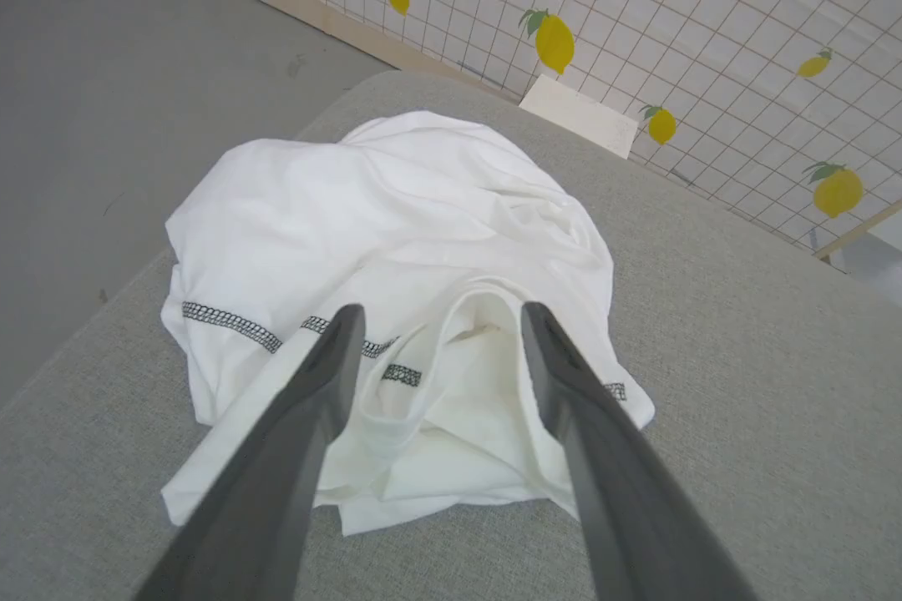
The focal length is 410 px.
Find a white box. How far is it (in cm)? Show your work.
Position in the image: (581, 117)
Edge pixels: (529, 89), (633, 140)
Span in the image = sqrt((633 - 529)^2 + (140 - 89)^2) = 116 px
Real span: about 22.1 cm
Distance from the camera = focal length * real span / span in the image = 410 * 22.1 / 116 = 78.1 cm
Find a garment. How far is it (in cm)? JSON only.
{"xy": [395, 217], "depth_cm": 24.7}
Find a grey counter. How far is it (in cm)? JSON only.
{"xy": [772, 401], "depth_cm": 25.9}
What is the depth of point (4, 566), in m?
0.169
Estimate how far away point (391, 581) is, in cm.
18.3
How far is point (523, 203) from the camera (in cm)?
26.8
